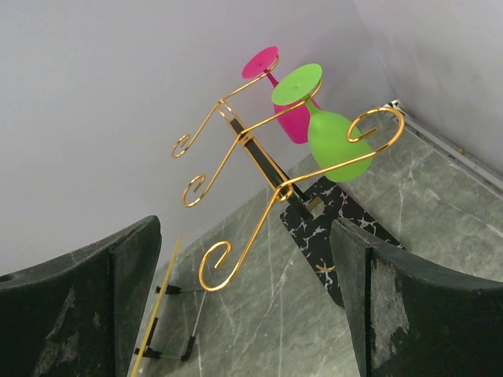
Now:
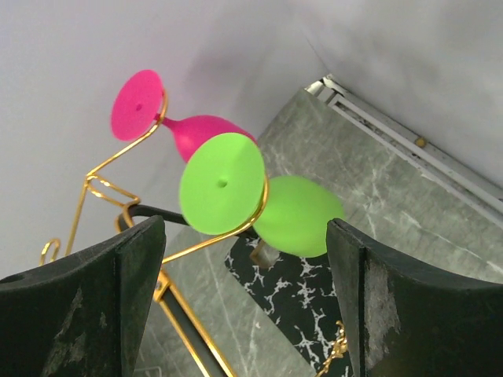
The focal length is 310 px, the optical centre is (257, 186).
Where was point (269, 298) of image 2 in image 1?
[307, 239]
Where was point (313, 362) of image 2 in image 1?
[327, 284]
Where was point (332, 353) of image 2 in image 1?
hidden
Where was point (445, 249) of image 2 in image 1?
[455, 215]
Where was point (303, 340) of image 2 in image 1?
[324, 268]
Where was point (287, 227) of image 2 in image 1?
[328, 134]
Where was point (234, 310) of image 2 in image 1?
[277, 252]
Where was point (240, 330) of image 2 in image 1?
[277, 265]
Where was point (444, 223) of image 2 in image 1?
[459, 197]
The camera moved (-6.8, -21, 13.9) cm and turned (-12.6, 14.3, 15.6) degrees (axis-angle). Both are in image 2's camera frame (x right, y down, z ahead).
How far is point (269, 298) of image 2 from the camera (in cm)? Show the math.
Match in image 1: (307, 239)
Lens distortion: small
With the camera's turn undone = (307, 239) rotated by (12.6, -14.3, -15.6) degrees = (233, 166)
Shift in y = 166 − 298 = -132 px
Pixels from centre = 166 − 186 = -20 px
Depth = (focal length × move down − pixels from centre × move ahead) / shift = (310 × (-21) − (-20) × 13.9) / (-132) = (-6510 − (-278)) / (-132) = -6232 / (-132) = 47.2 cm
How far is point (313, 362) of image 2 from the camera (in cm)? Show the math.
Match in image 1: (327, 284)
Lens distortion: small
With the camera's turn undone = (327, 284) rotated by (12.6, -14.3, -15.6) degrees = (261, 201)
Shift in y = 201 − 362 = -161 px
Pixels from centre = 201 − 186 = 15 px
Depth = (focal length × move down − pixels from centre × move ahead) / shift = (310 × (-21) − 15 × 13.9) / (-161) = (-6510 − 208.5) / (-161) = -6718.5 / (-161) = 41.7 cm
